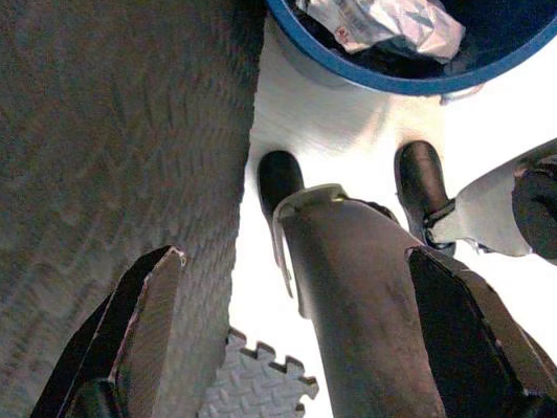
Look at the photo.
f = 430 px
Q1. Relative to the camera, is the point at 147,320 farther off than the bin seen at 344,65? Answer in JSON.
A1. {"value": false}

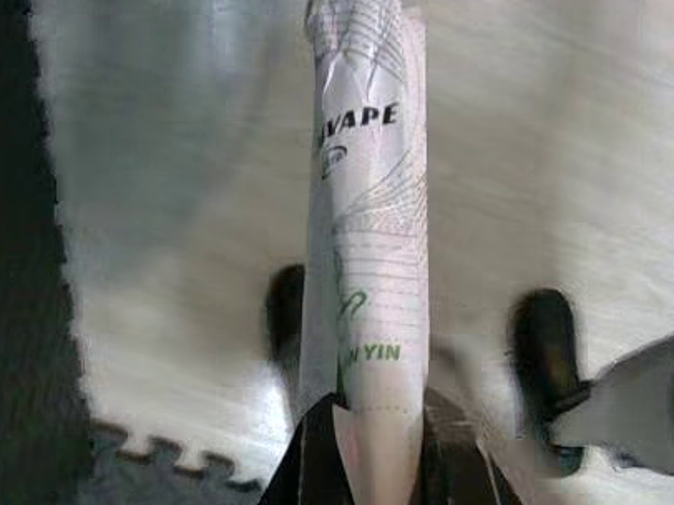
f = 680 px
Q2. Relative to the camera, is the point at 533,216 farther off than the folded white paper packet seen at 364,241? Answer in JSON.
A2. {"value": true}

